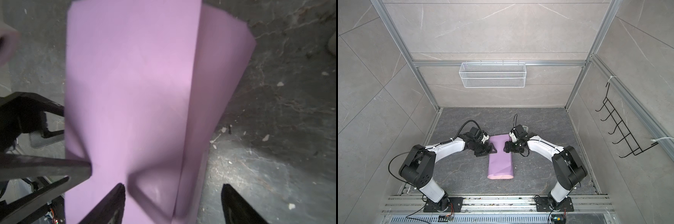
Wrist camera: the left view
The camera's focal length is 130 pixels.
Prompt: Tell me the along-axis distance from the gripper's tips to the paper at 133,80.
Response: 0.9cm

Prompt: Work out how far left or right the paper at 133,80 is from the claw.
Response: left: 2.1cm

